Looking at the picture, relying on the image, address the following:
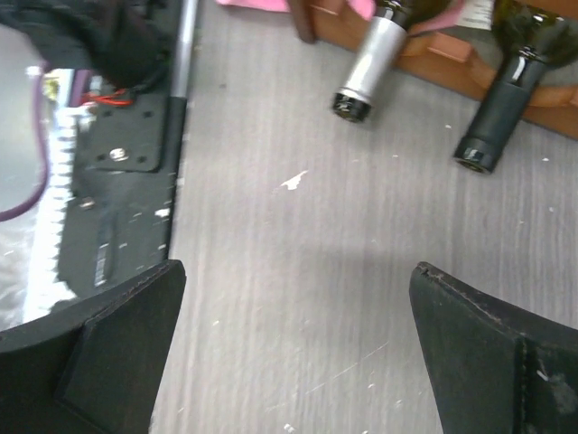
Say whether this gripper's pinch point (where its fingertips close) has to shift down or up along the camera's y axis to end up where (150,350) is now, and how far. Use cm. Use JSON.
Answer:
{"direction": "down", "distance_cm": 2.1}

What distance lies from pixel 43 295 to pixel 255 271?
19.7 cm

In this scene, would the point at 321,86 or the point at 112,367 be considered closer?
the point at 112,367

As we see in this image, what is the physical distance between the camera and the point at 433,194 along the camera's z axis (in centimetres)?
29.3

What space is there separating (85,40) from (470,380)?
0.920 feet

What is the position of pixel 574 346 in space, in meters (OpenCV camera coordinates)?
(0.050, 0.023, 0.065)

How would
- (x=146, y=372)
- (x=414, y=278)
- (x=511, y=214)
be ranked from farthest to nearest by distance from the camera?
(x=511, y=214) > (x=414, y=278) > (x=146, y=372)

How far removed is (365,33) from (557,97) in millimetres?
134

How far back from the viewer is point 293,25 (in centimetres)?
33.3

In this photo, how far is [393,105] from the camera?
30.8 centimetres

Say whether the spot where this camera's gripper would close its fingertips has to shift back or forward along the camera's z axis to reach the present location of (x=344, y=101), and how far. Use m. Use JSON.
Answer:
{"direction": "forward", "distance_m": 0.122}

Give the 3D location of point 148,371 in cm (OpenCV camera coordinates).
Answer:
(-4.2, 4.6, 11.8)

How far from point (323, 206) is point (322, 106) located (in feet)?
0.27

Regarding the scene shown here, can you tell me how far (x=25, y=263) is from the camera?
36.1 centimetres

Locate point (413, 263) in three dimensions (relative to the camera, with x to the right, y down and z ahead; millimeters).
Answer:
(94, 35, 291)

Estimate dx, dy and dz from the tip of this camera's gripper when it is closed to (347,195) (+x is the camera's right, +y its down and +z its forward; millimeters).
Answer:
(44, -37, 159)

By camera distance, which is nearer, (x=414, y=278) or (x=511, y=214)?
(x=414, y=278)

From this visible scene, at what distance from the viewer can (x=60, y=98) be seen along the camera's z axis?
0.37 meters

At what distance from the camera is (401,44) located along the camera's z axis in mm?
272

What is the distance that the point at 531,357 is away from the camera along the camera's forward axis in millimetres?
69

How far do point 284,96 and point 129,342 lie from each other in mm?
263

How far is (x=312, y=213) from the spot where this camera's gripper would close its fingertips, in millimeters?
165

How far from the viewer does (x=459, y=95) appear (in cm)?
29.7

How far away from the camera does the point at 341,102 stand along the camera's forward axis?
27.2 cm

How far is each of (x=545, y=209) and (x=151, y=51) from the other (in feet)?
1.08

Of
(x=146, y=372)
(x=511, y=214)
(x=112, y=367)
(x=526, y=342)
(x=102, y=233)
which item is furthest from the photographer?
(x=102, y=233)

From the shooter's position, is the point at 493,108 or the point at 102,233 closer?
the point at 493,108
